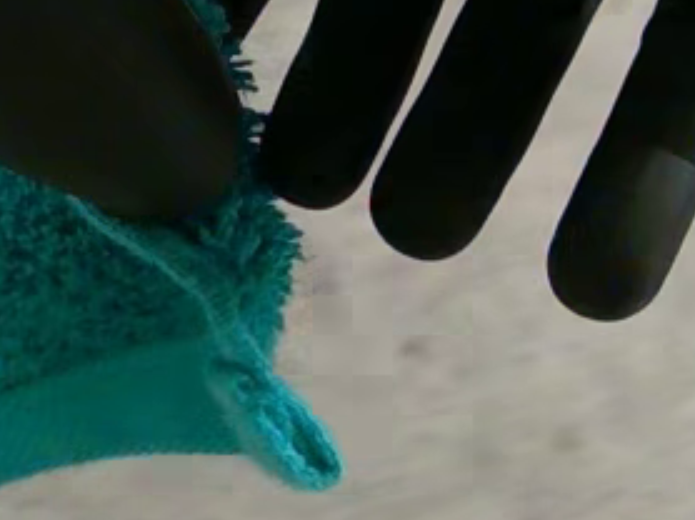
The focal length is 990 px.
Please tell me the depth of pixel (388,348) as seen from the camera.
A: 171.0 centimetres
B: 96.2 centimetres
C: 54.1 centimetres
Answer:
C: 54.1 centimetres
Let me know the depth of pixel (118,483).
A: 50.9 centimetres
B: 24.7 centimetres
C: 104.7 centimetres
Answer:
A: 50.9 centimetres
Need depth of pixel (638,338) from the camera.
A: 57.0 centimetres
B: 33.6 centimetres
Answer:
A: 57.0 centimetres
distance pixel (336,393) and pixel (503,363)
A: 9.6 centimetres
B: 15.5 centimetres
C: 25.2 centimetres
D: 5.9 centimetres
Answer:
A: 9.6 centimetres
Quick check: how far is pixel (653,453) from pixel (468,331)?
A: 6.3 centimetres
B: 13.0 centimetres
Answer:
B: 13.0 centimetres
